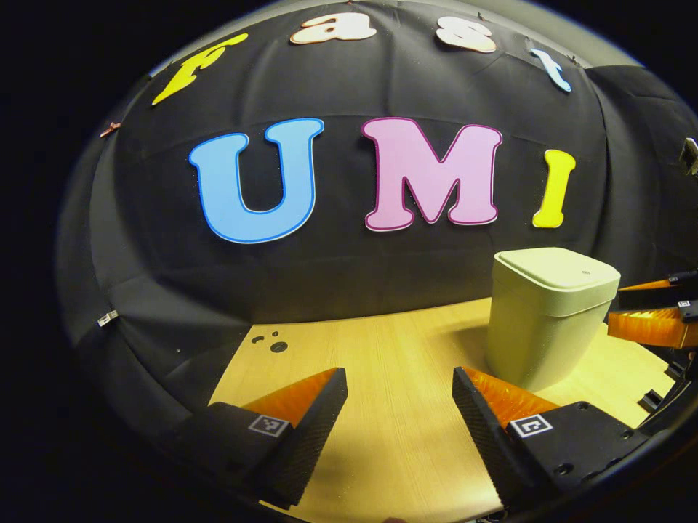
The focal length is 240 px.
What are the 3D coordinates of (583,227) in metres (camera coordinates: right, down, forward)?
(0.838, -0.156, 0.513)

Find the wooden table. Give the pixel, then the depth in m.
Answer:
(395, 436), 0.289 m

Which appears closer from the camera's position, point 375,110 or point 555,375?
point 555,375

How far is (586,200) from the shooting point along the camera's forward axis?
1.542 ft

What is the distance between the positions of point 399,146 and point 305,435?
1.829 ft

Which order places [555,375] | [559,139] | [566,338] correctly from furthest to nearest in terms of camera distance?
[559,139] > [555,375] > [566,338]

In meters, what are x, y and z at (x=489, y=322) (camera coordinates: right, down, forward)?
(0.292, 0.150, 0.410)

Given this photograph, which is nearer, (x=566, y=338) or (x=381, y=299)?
(x=566, y=338)

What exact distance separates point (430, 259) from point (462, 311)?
0.233 m

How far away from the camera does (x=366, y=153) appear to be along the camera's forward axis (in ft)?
1.537

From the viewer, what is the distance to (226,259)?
555 millimetres

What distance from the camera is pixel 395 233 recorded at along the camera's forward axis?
552 mm

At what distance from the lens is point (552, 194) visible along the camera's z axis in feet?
1.582

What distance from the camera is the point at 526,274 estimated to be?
27.7 cm

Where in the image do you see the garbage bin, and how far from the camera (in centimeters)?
(546, 320), 22.6 centimeters

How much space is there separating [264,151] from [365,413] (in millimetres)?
646

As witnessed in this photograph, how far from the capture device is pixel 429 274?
1.994 feet

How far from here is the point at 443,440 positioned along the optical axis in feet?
0.833

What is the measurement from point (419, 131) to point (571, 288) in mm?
477
